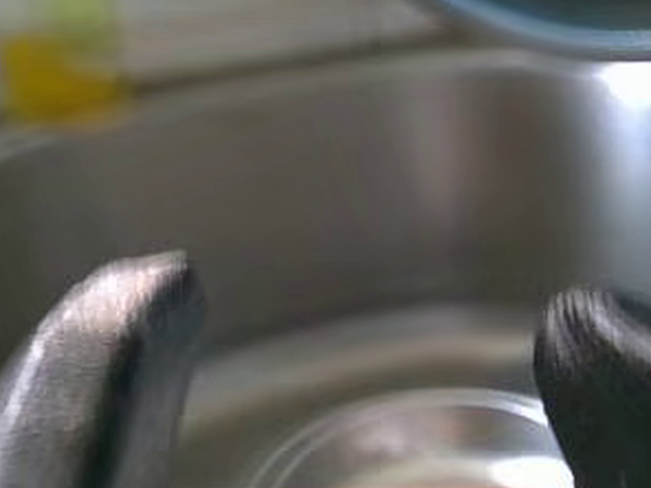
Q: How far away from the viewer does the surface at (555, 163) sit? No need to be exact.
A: 57 cm.
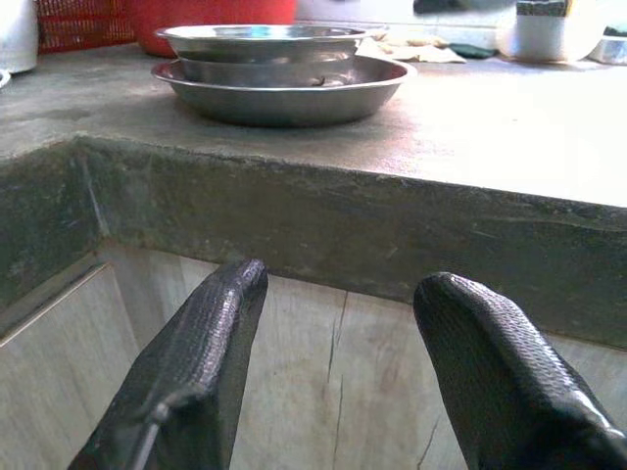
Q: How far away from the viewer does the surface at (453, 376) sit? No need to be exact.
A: 8 cm.
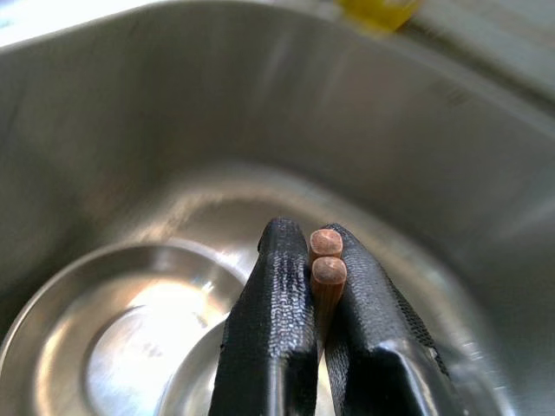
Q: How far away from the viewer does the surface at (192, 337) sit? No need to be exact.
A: 27 cm.
